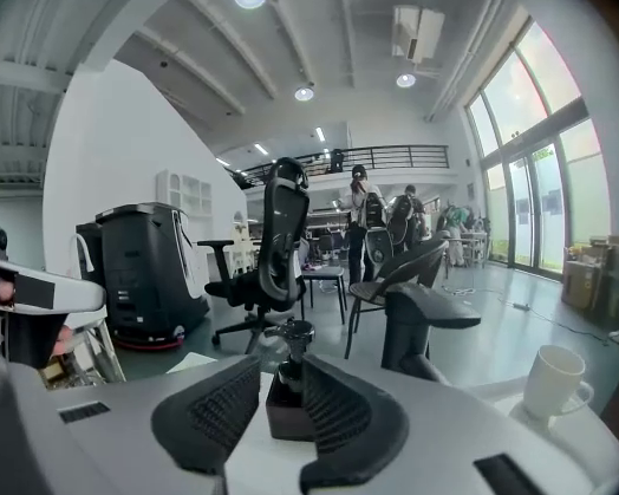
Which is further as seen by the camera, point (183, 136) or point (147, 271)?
point (183, 136)

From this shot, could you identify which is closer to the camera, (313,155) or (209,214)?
(209,214)

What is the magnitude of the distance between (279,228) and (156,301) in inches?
36.90

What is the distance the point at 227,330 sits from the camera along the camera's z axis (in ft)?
3.459

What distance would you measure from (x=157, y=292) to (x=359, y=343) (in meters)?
1.393

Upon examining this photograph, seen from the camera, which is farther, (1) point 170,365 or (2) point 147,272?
(2) point 147,272

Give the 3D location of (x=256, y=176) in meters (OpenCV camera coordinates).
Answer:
(-1.950, -2.766, 6.479)

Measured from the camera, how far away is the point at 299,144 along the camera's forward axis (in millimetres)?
6047

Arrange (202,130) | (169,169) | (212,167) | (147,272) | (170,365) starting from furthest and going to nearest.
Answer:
(202,130), (212,167), (169,169), (147,272), (170,365)

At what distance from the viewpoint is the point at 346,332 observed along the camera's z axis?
4.107 ft

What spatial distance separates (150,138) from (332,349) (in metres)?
3.425

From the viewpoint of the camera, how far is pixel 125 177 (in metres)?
1.459

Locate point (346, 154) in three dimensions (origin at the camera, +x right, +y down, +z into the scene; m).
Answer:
(1.286, -3.095, 5.693)

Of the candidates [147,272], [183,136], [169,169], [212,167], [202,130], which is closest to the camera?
[147,272]

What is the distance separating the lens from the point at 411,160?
5.142m

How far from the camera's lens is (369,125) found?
5.219m

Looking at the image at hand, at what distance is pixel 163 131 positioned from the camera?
2028 mm

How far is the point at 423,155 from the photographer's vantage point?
5.053 meters

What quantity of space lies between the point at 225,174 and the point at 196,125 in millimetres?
3939

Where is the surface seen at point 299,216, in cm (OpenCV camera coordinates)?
(-6.3, -20.1, 116.1)

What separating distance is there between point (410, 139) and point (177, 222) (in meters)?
6.634

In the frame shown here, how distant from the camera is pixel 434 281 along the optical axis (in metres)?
0.791

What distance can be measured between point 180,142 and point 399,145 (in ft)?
19.340
